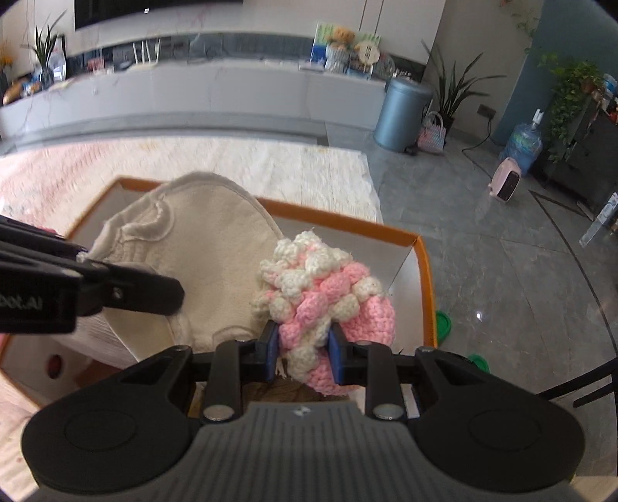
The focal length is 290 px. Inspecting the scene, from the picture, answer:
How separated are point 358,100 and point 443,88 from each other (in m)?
0.560

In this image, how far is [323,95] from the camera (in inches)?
56.31

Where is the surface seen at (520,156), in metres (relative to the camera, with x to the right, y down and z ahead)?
(1.579, -0.768, 1.614)

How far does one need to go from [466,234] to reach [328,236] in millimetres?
1094

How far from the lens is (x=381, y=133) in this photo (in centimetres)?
145.4

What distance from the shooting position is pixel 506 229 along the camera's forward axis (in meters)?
1.188

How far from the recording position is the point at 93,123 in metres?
1.348

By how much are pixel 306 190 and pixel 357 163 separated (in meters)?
0.145

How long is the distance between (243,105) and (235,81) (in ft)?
0.527

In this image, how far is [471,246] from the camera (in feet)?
3.472

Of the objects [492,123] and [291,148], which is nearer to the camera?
[291,148]

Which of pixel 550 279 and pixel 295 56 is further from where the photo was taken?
pixel 295 56

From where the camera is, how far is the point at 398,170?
4.406 feet

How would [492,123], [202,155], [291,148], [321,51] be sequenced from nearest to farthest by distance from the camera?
[202,155] → [291,148] → [321,51] → [492,123]

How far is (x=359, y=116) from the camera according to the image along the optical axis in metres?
1.524

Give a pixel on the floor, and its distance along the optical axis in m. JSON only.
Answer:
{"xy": [502, 270], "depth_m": 0.995}

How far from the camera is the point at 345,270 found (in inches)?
5.64

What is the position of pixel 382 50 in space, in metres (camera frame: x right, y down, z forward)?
(0.460, -1.282, 1.378)
